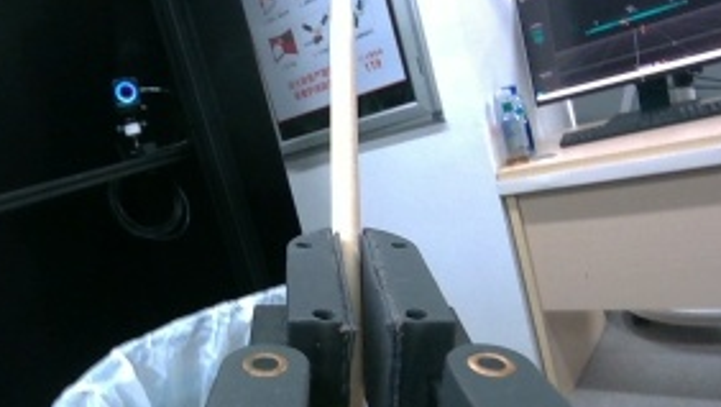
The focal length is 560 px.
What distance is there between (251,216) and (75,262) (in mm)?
541

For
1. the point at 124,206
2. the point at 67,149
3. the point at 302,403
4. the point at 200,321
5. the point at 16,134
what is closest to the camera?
the point at 302,403

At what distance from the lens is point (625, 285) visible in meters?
1.462

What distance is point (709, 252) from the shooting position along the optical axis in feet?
4.398

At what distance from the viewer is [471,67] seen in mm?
1501

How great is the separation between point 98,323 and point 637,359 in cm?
162.9

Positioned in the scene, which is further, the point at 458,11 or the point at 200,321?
the point at 458,11

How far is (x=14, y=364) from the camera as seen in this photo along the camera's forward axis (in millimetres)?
1225

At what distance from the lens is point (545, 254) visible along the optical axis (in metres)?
1.548

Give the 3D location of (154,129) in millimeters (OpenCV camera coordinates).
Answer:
(-603, -217, 1588)

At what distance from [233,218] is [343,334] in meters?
1.631

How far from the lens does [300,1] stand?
166.8 cm

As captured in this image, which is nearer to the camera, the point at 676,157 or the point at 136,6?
the point at 676,157

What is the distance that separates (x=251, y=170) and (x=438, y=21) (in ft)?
2.217

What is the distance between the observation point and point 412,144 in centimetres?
163.5

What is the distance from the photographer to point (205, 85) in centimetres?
164.7

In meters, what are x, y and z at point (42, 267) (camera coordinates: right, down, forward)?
(-0.795, 0.159, 1.303)

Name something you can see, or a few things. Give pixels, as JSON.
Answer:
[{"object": "stick", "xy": [343, 88]}]
